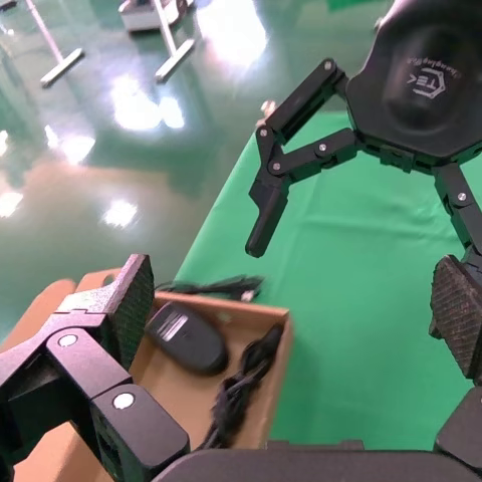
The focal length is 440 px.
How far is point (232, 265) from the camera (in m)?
0.617
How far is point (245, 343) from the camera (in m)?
0.527
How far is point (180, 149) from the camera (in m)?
2.167
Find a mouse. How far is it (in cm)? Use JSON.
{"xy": [186, 336], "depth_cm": 52.0}
